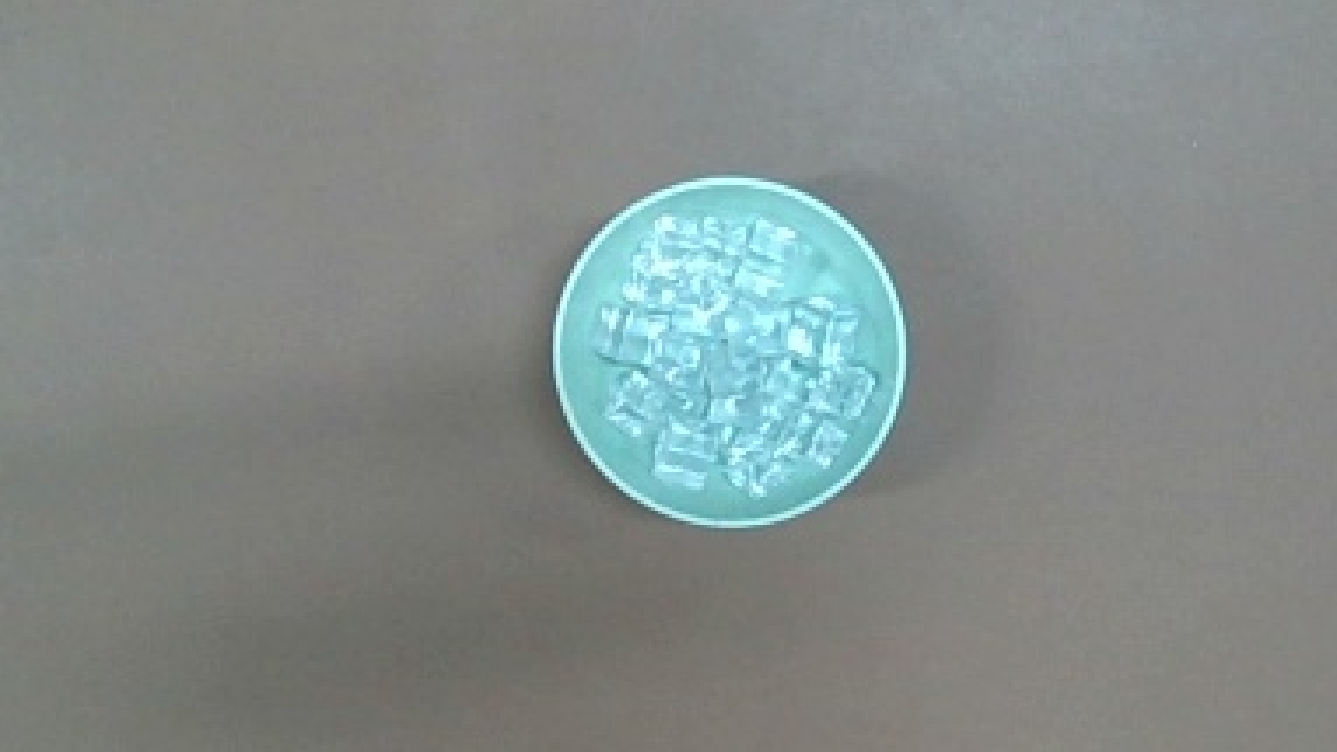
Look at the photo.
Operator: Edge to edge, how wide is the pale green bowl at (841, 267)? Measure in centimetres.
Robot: 13.6 centimeters
